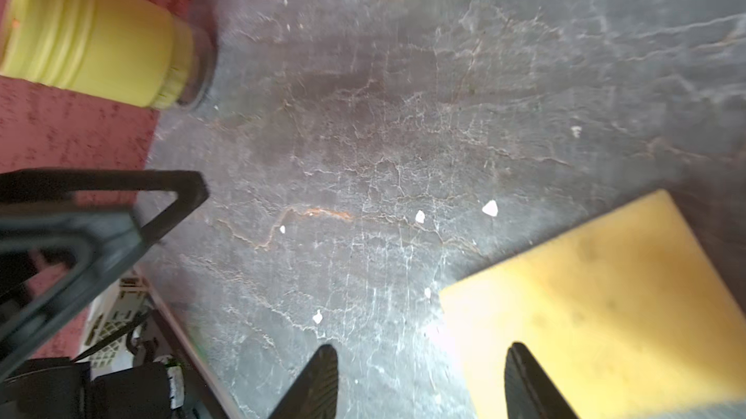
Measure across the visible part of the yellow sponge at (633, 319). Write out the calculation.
Physical size ≈ 11.6 cm
Edges: (465, 378), (725, 288)
Size in the image = √((725 - 465)² + (378 - 288)²) = 275 px
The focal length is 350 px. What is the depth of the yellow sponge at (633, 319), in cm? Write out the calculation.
Depth = focal length × physical size / size in the image = 350 × 11.6 / 275 = 14.8 cm
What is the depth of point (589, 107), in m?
0.180
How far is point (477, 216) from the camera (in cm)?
20.6
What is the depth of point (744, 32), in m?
0.149
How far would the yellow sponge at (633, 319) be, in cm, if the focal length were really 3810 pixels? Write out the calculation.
Depth = focal length × physical size / size in the image = 3810 × 11.6 / 275 = 160.7 cm
